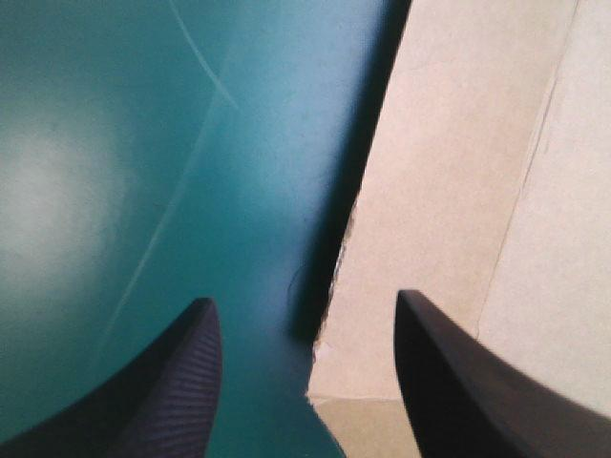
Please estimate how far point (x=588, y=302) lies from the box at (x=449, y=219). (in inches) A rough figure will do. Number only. 4
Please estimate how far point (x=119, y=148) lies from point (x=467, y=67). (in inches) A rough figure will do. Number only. 7
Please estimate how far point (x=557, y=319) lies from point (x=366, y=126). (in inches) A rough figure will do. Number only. 6
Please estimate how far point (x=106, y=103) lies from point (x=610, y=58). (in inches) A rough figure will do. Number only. 11
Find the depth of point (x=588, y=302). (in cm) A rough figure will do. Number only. 27
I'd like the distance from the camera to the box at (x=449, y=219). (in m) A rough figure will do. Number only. 0.25
